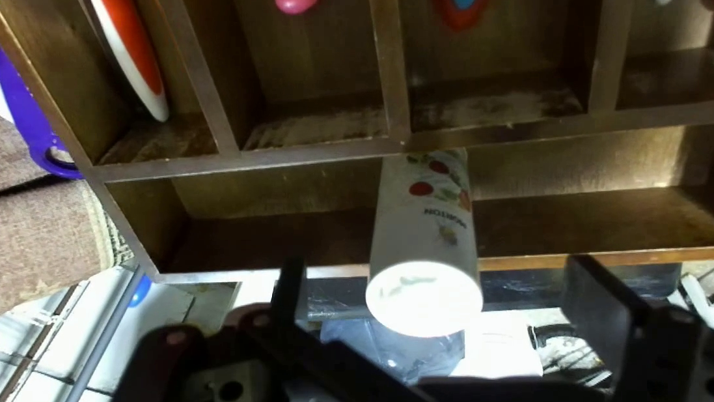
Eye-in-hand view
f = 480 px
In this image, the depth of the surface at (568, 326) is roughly 127 cm.
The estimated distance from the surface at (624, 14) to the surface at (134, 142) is 20 cm.
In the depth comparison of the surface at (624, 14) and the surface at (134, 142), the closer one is the surface at (624, 14).
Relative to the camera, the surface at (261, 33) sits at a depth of 20 cm.
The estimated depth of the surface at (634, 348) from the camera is 10 cm.
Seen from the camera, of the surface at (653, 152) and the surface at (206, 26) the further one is the surface at (653, 152).
